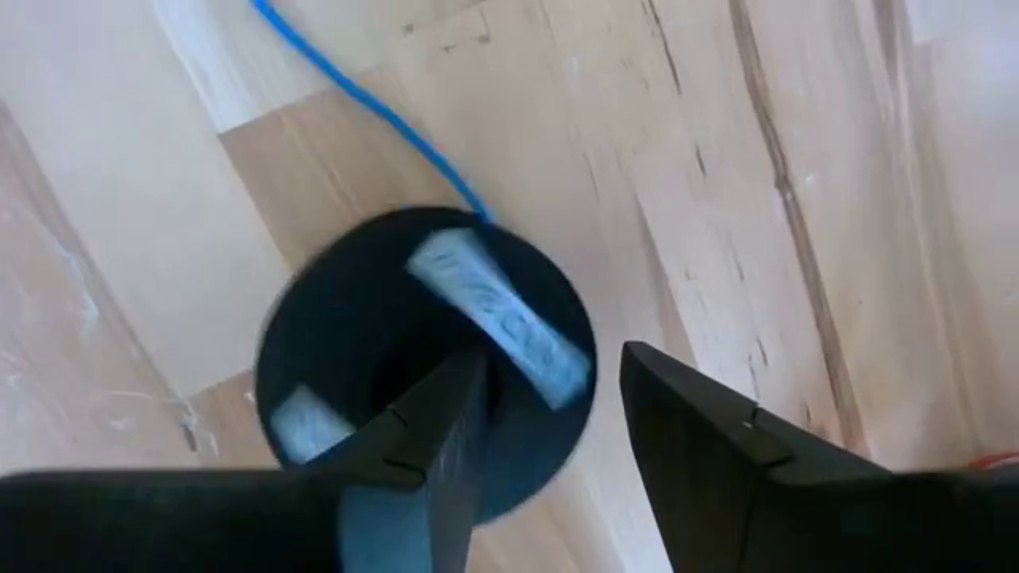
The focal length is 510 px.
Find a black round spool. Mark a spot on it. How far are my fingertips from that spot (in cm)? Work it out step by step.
Where the fingertips would meet: at (557, 368), depth ≈ 10.9 cm
Black round spool: at (362, 331), depth ≈ 10.8 cm
Ahead = object depth − fingertip depth = 10.8 − 10.9 = -0.1 cm
Right of the fingertips ≈ -4.1 cm
Down from the fingertips ≈ -0.8 cm
Distance = √(ahead² + right² + down²) = √((-0.1)² + (-4.1)² + (-0.8)²) = 4.2 cm
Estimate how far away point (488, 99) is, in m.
0.11
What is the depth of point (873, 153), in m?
0.13
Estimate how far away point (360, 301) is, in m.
0.11
